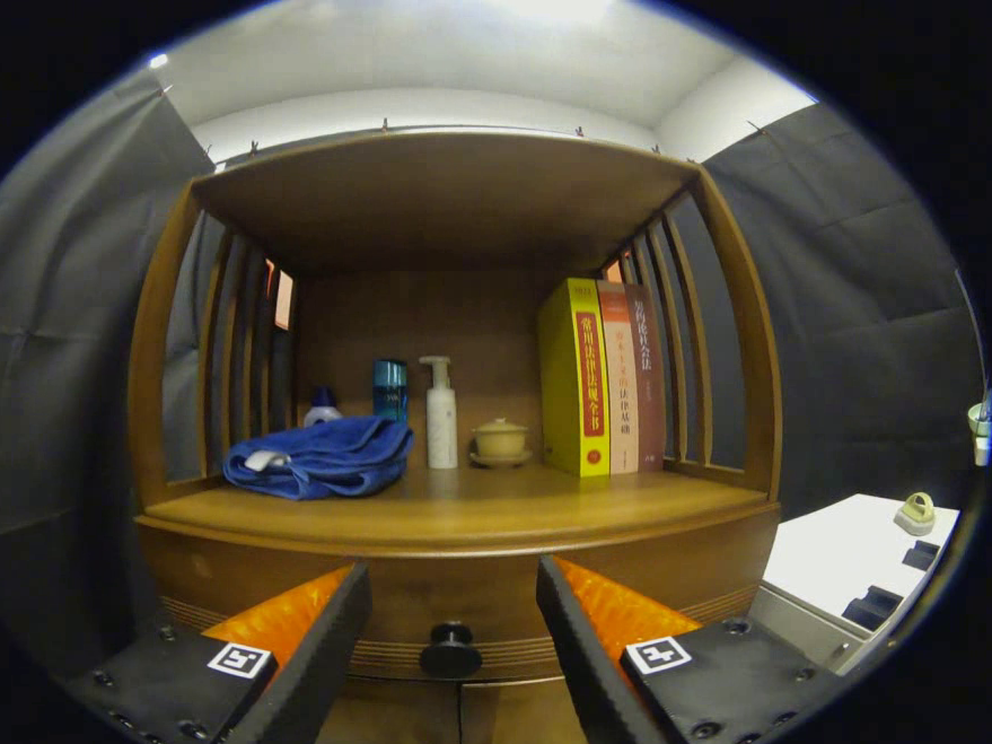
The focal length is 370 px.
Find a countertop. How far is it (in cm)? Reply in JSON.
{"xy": [467, 507], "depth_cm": 30.9}
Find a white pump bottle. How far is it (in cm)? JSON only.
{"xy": [440, 416], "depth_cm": 55.4}
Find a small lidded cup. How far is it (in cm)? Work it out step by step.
Position in the image: (501, 440)
Endpoints: (472, 443), (527, 443)
Size in the image = 527 − 472 = 55 px
True size ≈ 7.8 cm
Depth = focal length × true size ÷ size in the image = 370 × 7.8 ÷ 55 = 52.5 cm
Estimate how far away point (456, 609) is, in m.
0.222
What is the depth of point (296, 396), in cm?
58.7
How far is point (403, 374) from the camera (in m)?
0.540
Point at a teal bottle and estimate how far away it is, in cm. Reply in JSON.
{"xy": [388, 390], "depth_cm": 52.8}
